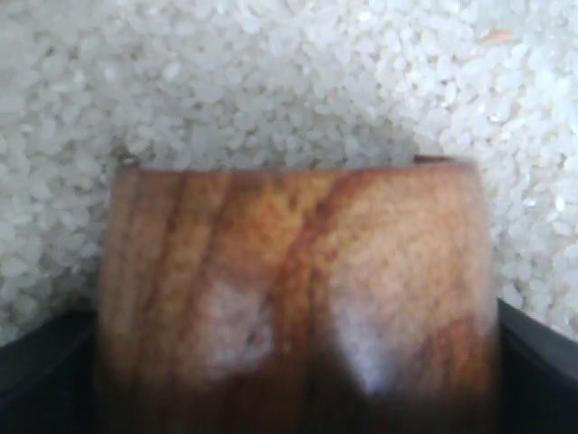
Q1. Tell me the distance from the viewpoint to the point at x=215, y=258. Use a full sentence.
A1. Looking through the camera, the point at x=215, y=258 is about 63 mm away.

Q2. Less than 89 mm from the camera: is that where the point at x=386, y=259 is? Reply YES or NO.
A2. YES

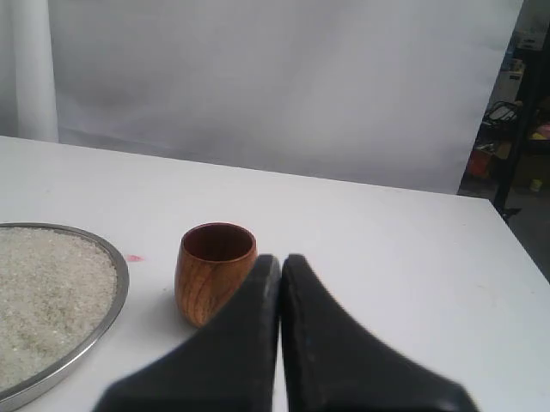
Q3. Tell me the distance from the viewpoint to the point at x=51, y=35. Use a full sentence.
A3. Looking through the camera, the point at x=51, y=35 is about 803 mm away.

Q4. Less than 190 mm from the camera: is that where the point at x=527, y=367 is? Reply YES or NO.
A4. NO

